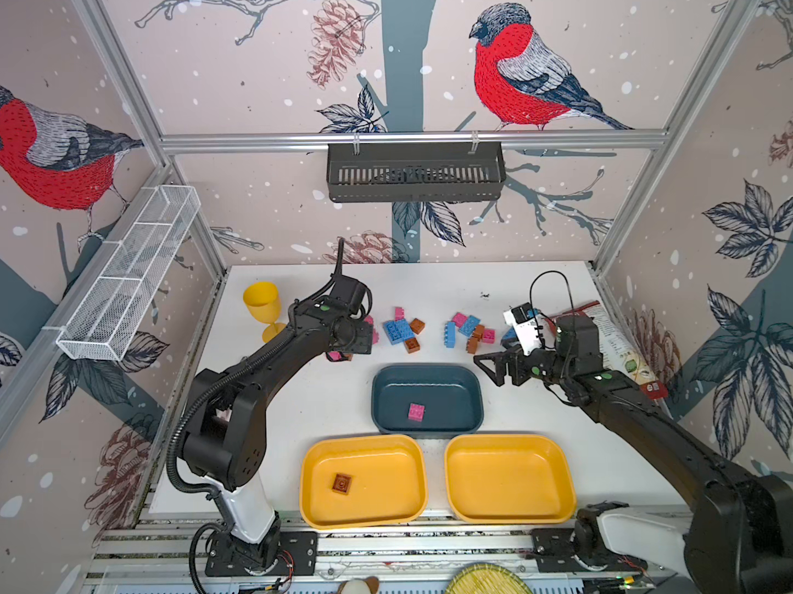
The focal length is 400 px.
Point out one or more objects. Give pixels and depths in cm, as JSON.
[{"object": "large blue lego brick", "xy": [398, 331], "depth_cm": 107.2}, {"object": "brown lego brick upside down", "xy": [341, 483], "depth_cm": 81.2}, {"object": "blue lego brick right group", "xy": [471, 322], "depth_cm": 110.6}, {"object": "blue upright lego brick", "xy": [450, 333], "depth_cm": 106.2}]
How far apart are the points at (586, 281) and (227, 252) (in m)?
1.120
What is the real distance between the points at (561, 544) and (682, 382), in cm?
48.7
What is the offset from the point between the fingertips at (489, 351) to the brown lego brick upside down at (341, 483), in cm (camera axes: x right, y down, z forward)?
-30.8, 26.5, -3.2
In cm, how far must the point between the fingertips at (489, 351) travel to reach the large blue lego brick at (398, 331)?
29.6
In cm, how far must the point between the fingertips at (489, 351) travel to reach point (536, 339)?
12.0
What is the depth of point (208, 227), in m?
1.175
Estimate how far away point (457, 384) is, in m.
0.975
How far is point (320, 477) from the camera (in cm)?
83.5
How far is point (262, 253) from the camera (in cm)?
125.2
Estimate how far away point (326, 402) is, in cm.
95.1
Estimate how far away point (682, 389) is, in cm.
93.1
